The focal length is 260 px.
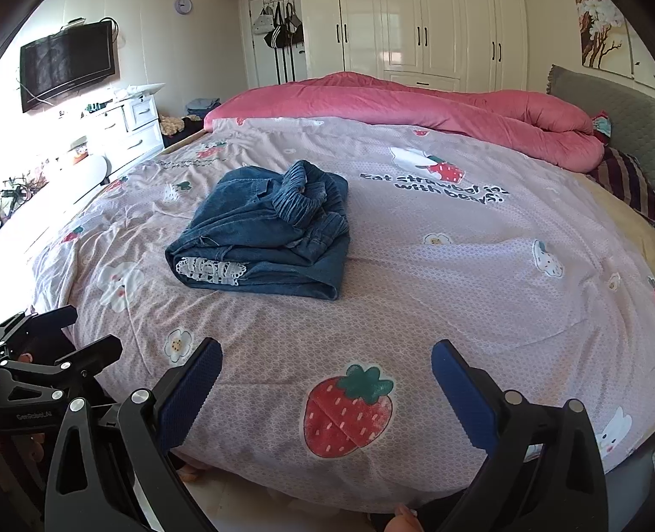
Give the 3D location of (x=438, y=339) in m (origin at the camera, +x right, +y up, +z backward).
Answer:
(0.084, -0.056, -0.180)

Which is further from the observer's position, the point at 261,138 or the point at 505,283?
the point at 261,138

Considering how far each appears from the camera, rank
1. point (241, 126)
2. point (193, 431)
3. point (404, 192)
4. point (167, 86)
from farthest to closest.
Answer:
point (167, 86) > point (241, 126) > point (404, 192) > point (193, 431)

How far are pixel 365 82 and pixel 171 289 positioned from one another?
164.2cm

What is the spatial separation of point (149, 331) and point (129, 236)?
0.21m

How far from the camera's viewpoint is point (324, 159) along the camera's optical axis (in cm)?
50.0

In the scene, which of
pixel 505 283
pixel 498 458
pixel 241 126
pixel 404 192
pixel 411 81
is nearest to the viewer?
pixel 498 458

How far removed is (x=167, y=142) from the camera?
4.670ft

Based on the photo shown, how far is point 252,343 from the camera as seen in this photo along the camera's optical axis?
19.3 centimetres

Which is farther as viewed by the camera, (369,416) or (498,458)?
(369,416)

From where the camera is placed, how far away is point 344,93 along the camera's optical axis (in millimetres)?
714

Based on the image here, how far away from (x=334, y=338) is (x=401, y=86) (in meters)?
1.62

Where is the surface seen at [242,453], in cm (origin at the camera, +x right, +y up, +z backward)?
(-6.6, -14.5, -15.6)

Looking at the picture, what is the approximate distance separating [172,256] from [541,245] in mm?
422

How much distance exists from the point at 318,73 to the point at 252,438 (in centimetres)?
299.0

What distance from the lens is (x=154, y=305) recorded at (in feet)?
0.74

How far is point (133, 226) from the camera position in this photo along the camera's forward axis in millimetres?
358

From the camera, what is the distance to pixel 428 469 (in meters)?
0.13

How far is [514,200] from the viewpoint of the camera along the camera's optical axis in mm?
327

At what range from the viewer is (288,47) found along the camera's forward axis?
2405 millimetres

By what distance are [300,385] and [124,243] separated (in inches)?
13.56

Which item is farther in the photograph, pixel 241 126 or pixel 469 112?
pixel 241 126

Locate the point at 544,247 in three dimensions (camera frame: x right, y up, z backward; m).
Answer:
(0.272, 0.025, -0.242)
